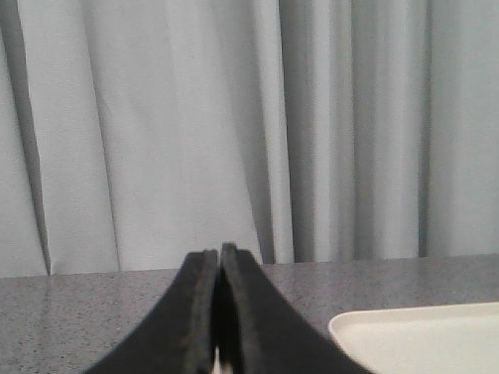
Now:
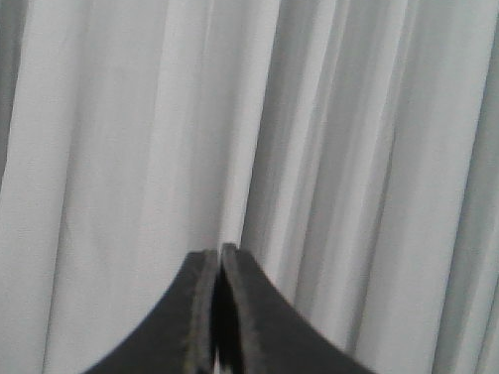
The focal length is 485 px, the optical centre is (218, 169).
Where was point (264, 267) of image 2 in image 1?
[314, 104]
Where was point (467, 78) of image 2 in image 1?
out of view
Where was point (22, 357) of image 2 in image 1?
[93, 234]
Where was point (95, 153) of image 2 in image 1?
[114, 18]
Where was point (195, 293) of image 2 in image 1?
on the gripper
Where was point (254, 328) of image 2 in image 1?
on the gripper
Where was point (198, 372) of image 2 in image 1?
on the gripper
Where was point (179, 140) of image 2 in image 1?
out of view
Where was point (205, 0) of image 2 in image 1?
out of view
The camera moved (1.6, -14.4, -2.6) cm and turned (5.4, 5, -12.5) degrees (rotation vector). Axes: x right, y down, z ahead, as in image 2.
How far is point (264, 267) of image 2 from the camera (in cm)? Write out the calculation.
In image 1: (314, 104)
Lens distortion: small
Corrected for the turn = (314, 104) rotated by (-5.4, -5, 12.5) degrees = (277, 168)
Shift in y = 168 - 267 = -99 px
Pixels from centre = 168 - 169 = -1 px
Depth = (focal length * move down - pixels from centre * move ahead) / shift = (485 * (-14.4) - (-1) * (-2.6)) / (-99) = (-6984 - 2.6) / (-99) = -6986.6 / (-99) = 70.6 cm
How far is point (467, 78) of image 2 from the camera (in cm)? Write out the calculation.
In image 1: out of view, so can't triangulate
Depth: about 70.4 cm
